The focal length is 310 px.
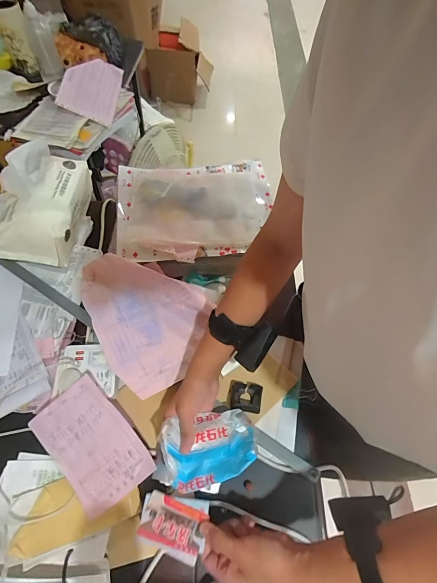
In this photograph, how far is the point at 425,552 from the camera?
0.302 m

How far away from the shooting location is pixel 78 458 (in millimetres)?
458

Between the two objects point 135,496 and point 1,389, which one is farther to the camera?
point 1,389

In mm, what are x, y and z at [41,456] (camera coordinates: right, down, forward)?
(-277, 258, 486)

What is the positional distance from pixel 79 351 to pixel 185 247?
253 mm

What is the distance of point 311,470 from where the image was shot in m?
0.482

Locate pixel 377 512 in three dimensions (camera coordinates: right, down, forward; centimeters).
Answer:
(19.2, 26.6, 37.5)

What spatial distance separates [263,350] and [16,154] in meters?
0.467

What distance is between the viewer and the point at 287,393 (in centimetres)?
53.3

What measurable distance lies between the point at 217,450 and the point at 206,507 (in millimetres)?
71

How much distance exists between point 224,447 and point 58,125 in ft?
2.759

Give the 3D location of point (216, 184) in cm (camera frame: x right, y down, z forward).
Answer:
(-0.3, -22.3, 65.1)

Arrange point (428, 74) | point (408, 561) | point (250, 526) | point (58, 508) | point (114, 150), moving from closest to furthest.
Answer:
point (428, 74) → point (408, 561) → point (250, 526) → point (58, 508) → point (114, 150)

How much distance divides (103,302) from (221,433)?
0.293 meters

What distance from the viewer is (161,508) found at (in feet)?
1.372

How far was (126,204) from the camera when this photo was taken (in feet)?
2.038

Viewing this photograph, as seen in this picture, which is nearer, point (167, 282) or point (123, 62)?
point (167, 282)

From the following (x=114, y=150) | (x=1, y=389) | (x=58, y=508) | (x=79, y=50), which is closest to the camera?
(x=58, y=508)

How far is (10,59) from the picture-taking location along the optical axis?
0.927 meters

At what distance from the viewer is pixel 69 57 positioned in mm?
1005

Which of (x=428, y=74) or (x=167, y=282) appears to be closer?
(x=428, y=74)

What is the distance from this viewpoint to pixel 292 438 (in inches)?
20.20

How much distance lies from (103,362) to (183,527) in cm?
25.5
